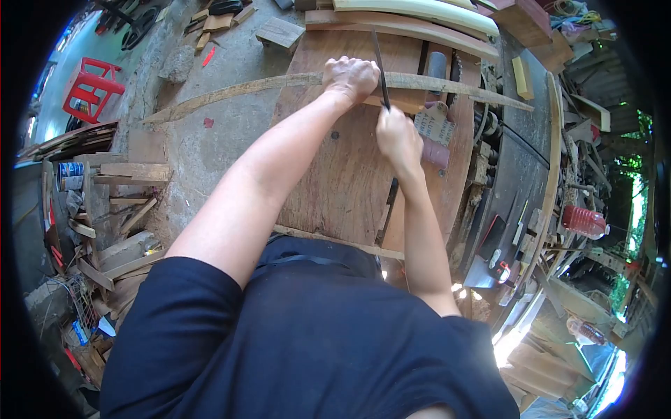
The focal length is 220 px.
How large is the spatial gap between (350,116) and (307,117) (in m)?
0.196

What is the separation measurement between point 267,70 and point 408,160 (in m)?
1.287

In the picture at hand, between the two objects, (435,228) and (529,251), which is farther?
(529,251)

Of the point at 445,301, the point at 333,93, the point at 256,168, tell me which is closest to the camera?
the point at 256,168

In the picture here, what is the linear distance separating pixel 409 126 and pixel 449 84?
0.183 m

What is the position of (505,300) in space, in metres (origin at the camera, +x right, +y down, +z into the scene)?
(0.632, 0.344, 0.601)

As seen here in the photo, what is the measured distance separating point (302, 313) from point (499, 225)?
26.99 inches

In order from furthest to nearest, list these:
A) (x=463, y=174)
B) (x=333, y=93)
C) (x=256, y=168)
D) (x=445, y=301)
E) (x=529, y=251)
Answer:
1. (x=529, y=251)
2. (x=463, y=174)
3. (x=333, y=93)
4. (x=445, y=301)
5. (x=256, y=168)

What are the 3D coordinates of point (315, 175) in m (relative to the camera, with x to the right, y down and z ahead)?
(-0.053, -0.072, 0.430)

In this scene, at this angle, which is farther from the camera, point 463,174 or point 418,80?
point 463,174

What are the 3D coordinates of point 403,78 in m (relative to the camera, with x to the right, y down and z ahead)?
(0.118, -0.257, 0.345)

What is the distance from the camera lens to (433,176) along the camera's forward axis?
0.459 m

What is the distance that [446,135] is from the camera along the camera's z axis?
43.4 centimetres

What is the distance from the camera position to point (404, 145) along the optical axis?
30.2 cm

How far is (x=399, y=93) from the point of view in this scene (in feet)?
1.196

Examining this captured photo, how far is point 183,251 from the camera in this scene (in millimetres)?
115

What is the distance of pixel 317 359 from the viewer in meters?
0.121

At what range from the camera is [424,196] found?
301 mm

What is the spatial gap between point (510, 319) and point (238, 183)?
1536 millimetres

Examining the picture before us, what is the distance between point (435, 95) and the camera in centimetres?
42.2

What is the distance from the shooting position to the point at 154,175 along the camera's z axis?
100.9 cm

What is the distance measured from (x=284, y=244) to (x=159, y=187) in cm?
136.8

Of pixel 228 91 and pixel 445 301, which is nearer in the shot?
pixel 445 301
